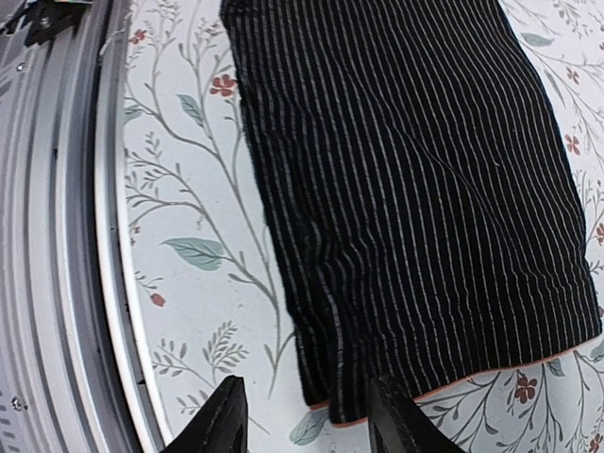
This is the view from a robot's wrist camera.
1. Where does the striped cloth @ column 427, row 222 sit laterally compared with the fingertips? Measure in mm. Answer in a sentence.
The horizontal offset in the image from the tool tip to the striped cloth @ column 427, row 222 is 55 mm to the right.
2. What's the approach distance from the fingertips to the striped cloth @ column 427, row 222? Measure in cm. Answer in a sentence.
The fingertips would draw even with the striped cloth @ column 427, row 222 after a forward move of 6.4 cm.
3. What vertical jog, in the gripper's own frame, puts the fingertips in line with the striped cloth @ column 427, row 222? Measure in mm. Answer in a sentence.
The up/down offset of the striped cloth @ column 427, row 222 from the tool axis, in the gripper's frame, is 29 mm up.
